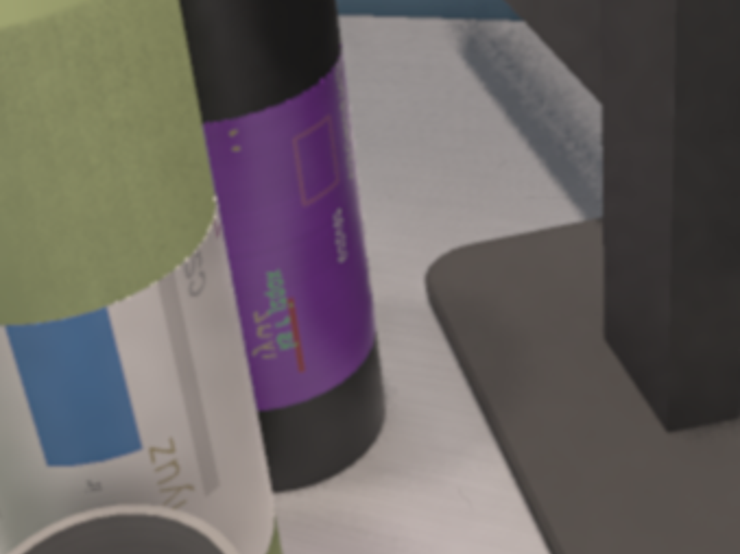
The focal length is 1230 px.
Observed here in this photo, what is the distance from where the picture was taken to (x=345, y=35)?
2.565 ft

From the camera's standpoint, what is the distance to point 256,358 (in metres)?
0.42

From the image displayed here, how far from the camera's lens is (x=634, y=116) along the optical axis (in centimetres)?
41.4

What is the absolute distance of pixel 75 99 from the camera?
0.27 meters

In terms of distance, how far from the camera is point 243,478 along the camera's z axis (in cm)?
36.0

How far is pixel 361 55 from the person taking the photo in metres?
0.76

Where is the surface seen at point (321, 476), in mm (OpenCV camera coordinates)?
(-18, 73, 461)

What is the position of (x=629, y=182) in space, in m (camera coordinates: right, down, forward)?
(0.087, -0.033, 0.433)

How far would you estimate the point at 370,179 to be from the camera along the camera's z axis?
0.63 metres

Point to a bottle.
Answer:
[31, 123]

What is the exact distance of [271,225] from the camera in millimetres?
396
